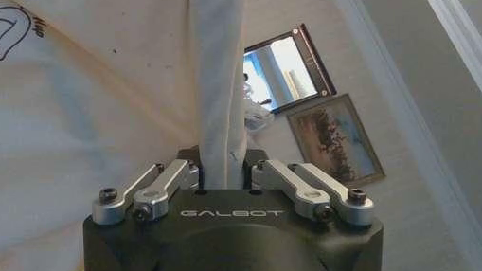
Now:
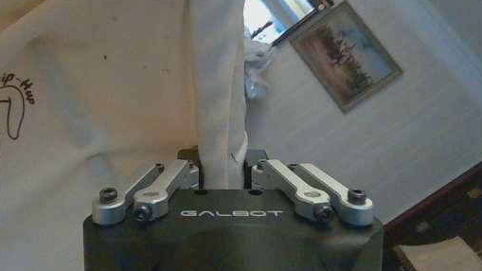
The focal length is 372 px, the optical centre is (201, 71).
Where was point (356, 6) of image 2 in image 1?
[356, 102]
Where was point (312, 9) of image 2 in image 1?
[314, 92]
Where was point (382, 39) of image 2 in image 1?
[372, 139]
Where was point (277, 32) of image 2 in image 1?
[278, 103]
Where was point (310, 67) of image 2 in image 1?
[299, 145]
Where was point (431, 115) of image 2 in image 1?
[402, 227]
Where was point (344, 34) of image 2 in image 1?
[338, 124]
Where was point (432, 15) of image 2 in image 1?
[423, 131]
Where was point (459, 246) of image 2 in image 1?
out of view
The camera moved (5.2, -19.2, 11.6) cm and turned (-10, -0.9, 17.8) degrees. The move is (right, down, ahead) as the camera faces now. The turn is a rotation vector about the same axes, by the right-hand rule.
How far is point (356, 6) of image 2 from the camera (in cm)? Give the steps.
Match in image 1: (356, 102)
Lens distortion: small
With the camera's turn undone = (356, 102) rotated by (10, 0.9, -17.8) degrees = (357, -13)
Parallax in y = -13 - 6 = -19 px
Pixels from centre = -13 - 71 = -84 px
Depth = (focal length * move down - pixels from centre * move ahead) / parallax = (372 * (-19.2) - (-84) * 11.6) / (-19) = (-7142.4 - (-974.4)) / (-19) = -6168 / (-19) = 324.6 cm
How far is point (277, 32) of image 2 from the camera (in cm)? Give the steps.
Match in image 1: (278, 103)
Lens distortion: small
With the camera's turn undone = (278, 103) rotated by (10, 0.9, -17.8) degrees = (281, 13)
Parallax in y = 13 - 32 = -19 px
Pixels from centre = 13 - 71 = -58 px
Depth = (focal length * move down - pixels from centre * move ahead) / parallax = (372 * (-19.2) - (-58) * 11.6) / (-19) = (-7142.4 - (-672.8)) / (-19) = -6469.6 / (-19) = 340.5 cm
